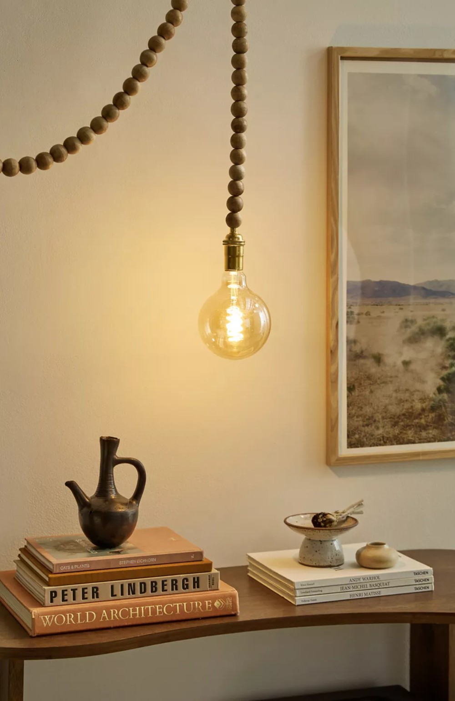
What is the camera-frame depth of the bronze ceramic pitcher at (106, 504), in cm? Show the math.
Edge pixels: (105, 436), (105, 548)
Actual size across the line of sight ≈ 18.6 cm
Size in pixels = 548 - 436 = 112 px
Focal length ≈ 1670 px
Depth = focal length * actual size / size in pixels = 1670 * 18.6 / 112 = 277.3 cm
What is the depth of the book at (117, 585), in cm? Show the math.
Edge pixels: (16, 578), (217, 589)
Actual size across the line of sight ≈ 32.9 cm
Size in pixels = sqrt((217 - 16)^2 + (589 - 578)^2) = 201 px
Depth = focal length * actual size / size in pixels = 1670 * 32.9 / 201 = 273.3 cm
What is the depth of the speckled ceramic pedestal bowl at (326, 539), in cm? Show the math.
Edge pixels: (284, 523), (358, 523)
Actual size across the line of sight ≈ 12.9 cm
Size in pixels = 358 - 284 = 74 px
Depth = focal length * actual size / size in pixels = 1670 * 12.9 / 74 = 291.1 cm
